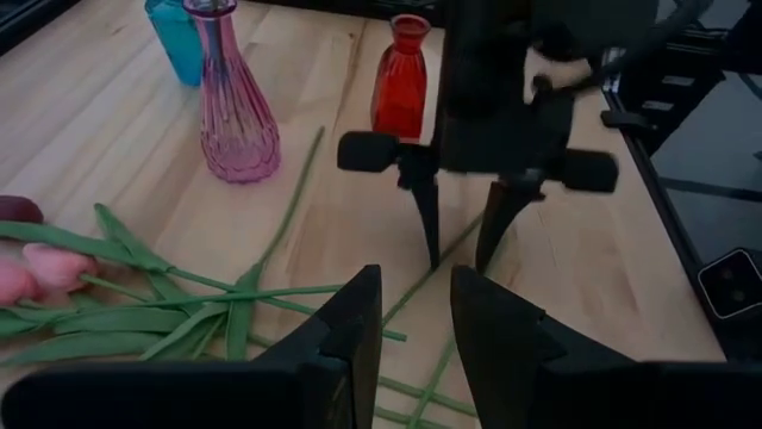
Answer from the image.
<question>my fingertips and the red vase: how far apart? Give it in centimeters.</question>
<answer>29.9</answer>
